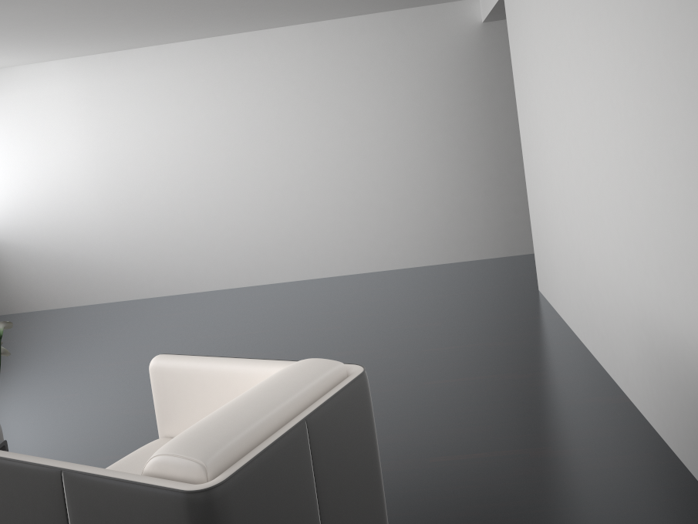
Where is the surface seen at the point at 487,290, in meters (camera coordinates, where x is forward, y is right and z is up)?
(5.46, 1.10, -0.22)

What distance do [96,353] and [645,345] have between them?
3.91 meters

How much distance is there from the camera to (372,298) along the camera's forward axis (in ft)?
18.8

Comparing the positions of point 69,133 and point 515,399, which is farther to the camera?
point 69,133

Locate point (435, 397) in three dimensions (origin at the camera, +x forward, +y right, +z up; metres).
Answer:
(3.51, 0.43, -0.67)

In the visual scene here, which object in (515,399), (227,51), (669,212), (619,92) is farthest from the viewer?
(227,51)

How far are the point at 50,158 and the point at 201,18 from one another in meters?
2.44

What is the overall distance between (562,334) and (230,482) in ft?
10.1

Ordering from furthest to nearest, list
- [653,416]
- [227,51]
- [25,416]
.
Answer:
1. [227,51]
2. [25,416]
3. [653,416]

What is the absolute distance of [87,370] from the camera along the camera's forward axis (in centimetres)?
482

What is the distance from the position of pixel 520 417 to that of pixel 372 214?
12.3 ft

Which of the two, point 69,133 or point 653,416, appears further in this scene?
point 69,133

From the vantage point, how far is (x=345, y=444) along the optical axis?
1.93 m

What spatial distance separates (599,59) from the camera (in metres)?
2.79

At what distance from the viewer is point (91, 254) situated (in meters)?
6.98

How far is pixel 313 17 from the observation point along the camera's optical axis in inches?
240

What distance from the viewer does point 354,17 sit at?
249 inches

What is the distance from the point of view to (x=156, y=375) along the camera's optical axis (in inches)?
97.9

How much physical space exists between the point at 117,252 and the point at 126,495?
573 cm

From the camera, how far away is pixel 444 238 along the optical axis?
6654mm

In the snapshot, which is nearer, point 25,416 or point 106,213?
point 25,416

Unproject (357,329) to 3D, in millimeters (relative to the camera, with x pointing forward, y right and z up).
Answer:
(4895, 60, -467)

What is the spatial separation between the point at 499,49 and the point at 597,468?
458cm
